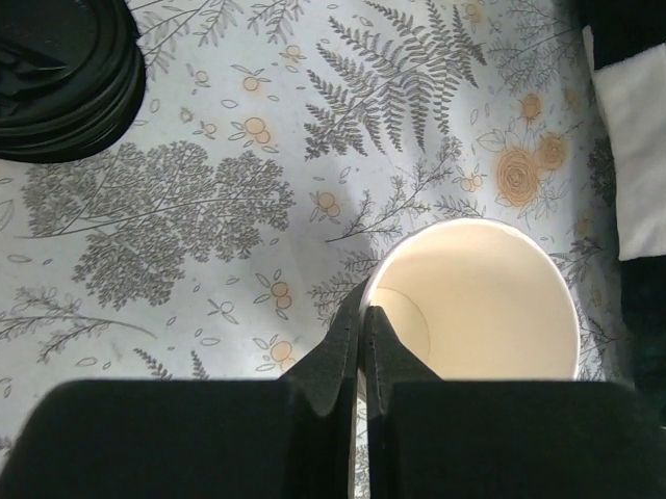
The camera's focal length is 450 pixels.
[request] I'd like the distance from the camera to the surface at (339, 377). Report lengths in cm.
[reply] roughly 8.5 cm
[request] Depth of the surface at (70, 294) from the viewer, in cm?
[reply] roughly 23.4 cm
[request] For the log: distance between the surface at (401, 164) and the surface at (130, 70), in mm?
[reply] roughly 165 mm
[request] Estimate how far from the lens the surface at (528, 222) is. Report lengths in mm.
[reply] roughly 333 mm
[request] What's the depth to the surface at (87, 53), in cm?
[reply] roughly 19.0 cm
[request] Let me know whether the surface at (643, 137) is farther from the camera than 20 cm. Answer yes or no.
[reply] yes
